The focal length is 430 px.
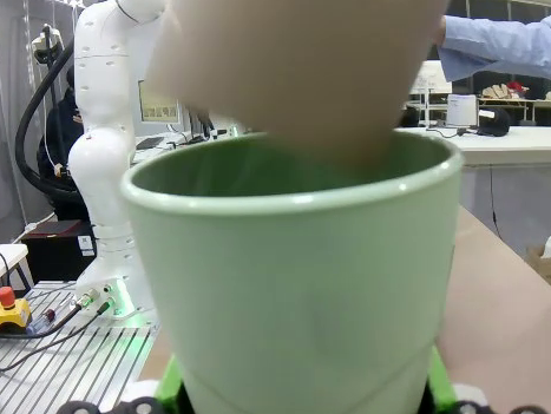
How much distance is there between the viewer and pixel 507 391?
38.1 centimetres

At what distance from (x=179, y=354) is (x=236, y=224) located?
1.57 inches

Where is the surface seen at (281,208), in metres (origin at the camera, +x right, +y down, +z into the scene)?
(0.001, 0.000, 0.061)

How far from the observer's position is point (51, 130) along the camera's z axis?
294.5 centimetres

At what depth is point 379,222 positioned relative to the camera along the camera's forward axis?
63 millimetres

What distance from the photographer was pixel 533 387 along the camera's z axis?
37.5 centimetres

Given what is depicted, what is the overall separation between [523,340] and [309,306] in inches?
20.64

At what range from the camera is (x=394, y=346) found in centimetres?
7.6

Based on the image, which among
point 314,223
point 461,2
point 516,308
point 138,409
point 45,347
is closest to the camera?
point 314,223

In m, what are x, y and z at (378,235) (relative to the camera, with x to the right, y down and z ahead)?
(0.016, 0.004, 0.064)

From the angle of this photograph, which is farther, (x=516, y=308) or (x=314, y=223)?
(x=516, y=308)

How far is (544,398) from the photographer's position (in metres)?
0.356

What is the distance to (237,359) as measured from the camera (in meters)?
0.075

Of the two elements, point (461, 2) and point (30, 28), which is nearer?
point (30, 28)

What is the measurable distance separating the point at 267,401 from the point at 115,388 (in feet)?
2.230

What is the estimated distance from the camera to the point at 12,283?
2.205m

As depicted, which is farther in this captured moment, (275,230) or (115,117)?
(115,117)

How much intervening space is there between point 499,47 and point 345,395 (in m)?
0.663

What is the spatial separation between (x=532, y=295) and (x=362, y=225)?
63.2 cm

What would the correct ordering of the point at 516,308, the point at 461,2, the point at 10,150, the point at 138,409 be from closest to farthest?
1. the point at 138,409
2. the point at 516,308
3. the point at 10,150
4. the point at 461,2

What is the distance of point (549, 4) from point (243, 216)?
7.940m

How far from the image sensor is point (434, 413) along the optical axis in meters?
0.092

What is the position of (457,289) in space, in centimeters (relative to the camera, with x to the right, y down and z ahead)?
(28.1, 12.7, 60.2)
